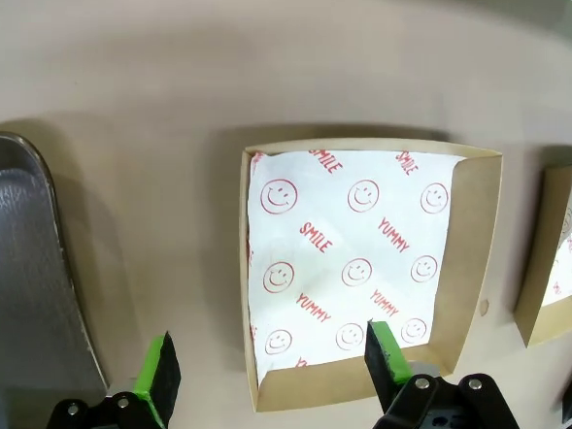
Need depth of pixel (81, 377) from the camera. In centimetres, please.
The camera is 18.0cm from pixel (81, 377).
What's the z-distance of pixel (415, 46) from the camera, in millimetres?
The camera is 166mm from pixel (415, 46).
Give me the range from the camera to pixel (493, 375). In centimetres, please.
Pixel (493, 375) sits about 26.3cm away.
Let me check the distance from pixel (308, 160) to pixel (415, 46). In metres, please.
Somewhere around 0.088m.
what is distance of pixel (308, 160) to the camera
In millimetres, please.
Somewhere near 163mm.
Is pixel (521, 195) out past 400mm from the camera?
no
